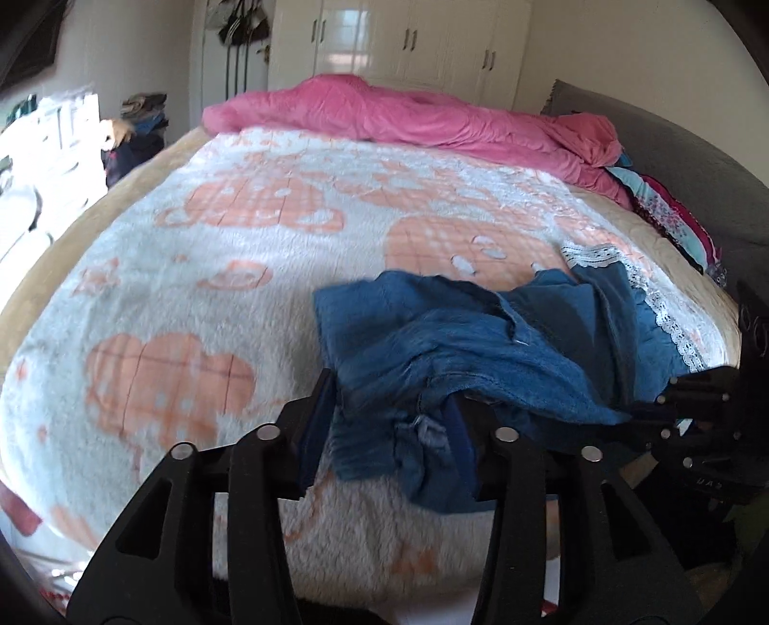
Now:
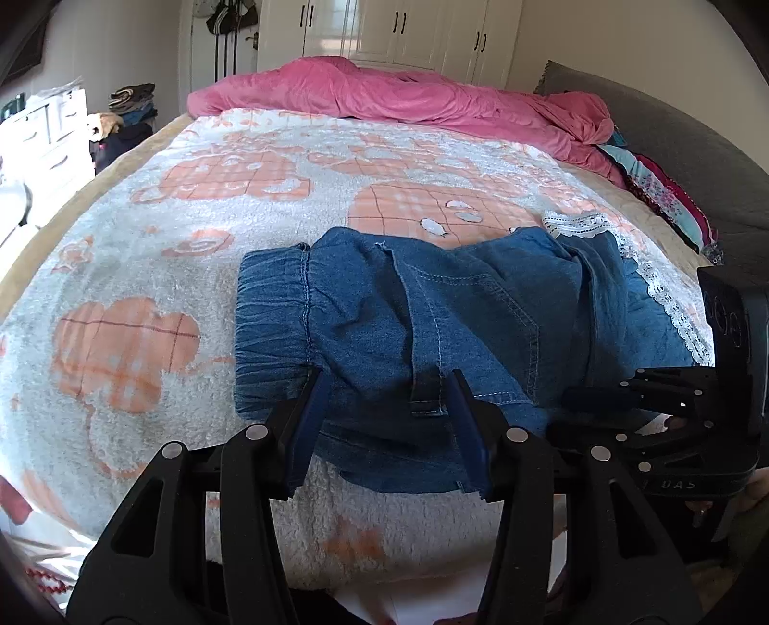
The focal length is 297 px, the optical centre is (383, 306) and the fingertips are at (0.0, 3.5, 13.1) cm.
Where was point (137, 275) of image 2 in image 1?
[175, 308]
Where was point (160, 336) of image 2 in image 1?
[210, 376]
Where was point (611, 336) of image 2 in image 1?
[626, 368]
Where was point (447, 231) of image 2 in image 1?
[476, 269]
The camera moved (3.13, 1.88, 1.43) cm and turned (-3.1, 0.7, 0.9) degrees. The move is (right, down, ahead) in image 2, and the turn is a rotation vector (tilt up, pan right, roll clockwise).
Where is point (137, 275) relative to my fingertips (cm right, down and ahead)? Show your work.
Same point in image 1: (175, 308)
Lens distortion: too large to triangulate
Depth by eye: about 18.1 cm
Right of the camera: about -20.3 cm
Down from the camera: about -2.5 cm
Offset = (right, down, depth) - fingertips = (-20.3, -2.5, 18.1) - (0.0, 3.5, 13.1) = (-20.3, -6.0, 5.0) cm
Between the fingers? no
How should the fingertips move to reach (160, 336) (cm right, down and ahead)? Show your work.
Same point in image 1: (210, 376)
Lens distortion: too large to triangulate
Depth by eye: about 15.0 cm
Right of the camera: about -14.3 cm
Down from the camera: about 1.9 cm
Offset = (right, down, depth) - fingertips = (-14.3, 1.9, 15.0) - (0.0, 3.5, 13.1) = (-14.3, -1.6, 1.9) cm
Between the fingers? no
